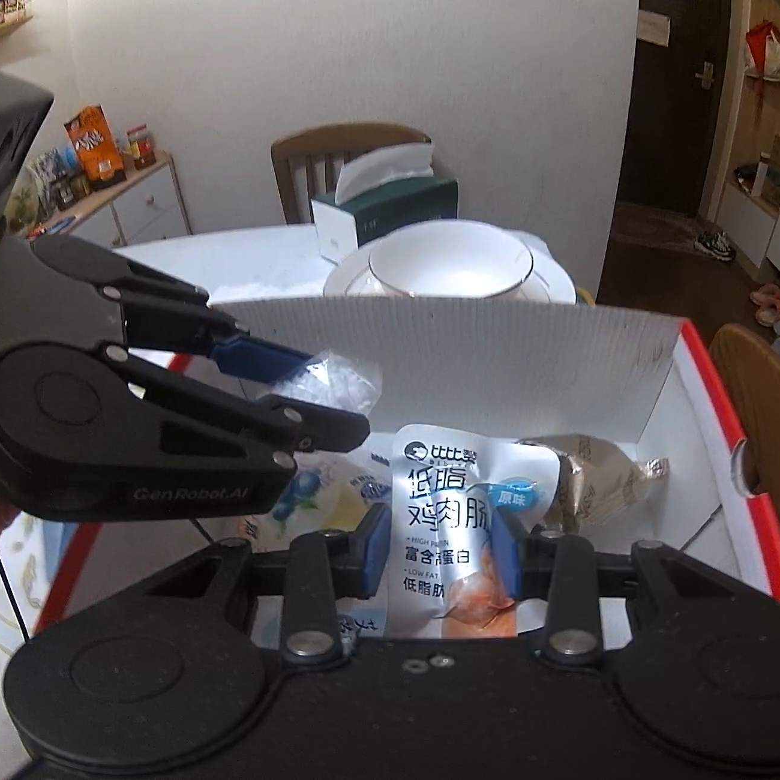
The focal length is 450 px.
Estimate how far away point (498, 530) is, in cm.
13.1
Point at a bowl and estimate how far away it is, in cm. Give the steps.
Pixel: (441, 258)
Opposite edges: (370, 256), (533, 260)
Size in the image = √((533 − 370)² + (260 − 256)²) = 163 px
True size ≈ 11.8 cm
Distance = focal length × true size ÷ size in the image = 450 × 11.8 ÷ 163 = 32.6 cm
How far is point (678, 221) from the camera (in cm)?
243.0
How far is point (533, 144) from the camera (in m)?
1.001
